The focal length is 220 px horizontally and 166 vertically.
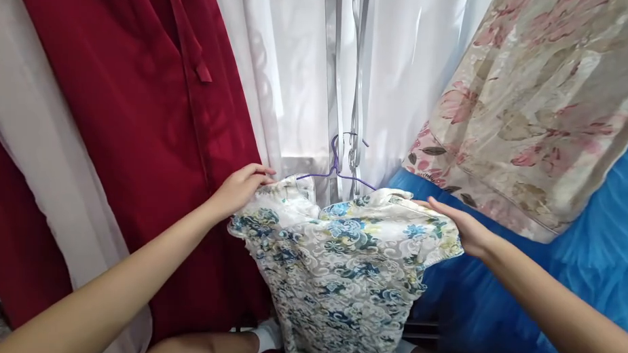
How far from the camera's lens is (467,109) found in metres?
0.45

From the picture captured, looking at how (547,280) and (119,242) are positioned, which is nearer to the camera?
(547,280)

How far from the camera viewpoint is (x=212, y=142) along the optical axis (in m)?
0.47

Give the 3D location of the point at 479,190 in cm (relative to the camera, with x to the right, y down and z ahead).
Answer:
(31.7, 3.7, 37.9)

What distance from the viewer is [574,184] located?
250mm

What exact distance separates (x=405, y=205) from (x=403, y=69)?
482mm

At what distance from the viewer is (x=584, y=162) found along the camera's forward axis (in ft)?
0.79

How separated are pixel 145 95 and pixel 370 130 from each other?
49.3 centimetres

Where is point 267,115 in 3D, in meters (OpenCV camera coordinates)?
(-0.122, -0.222, 0.609)

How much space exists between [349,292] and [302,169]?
48.1cm

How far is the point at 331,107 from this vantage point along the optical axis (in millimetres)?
422

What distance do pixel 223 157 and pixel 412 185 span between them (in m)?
0.47

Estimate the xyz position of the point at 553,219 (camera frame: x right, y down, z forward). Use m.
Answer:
(0.345, 0.083, 0.272)

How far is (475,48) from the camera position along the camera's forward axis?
41.6 cm

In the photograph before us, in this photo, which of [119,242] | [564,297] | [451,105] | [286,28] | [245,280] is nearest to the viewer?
[564,297]

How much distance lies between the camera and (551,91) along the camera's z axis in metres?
0.27

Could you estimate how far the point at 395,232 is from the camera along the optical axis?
335 mm

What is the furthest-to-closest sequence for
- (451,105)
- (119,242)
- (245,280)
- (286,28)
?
(245,280) > (286,28) > (451,105) > (119,242)

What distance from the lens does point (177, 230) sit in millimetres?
292

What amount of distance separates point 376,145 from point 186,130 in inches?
18.17

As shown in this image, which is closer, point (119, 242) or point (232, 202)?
point (232, 202)

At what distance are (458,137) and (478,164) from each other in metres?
0.12

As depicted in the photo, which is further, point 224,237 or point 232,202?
point 224,237
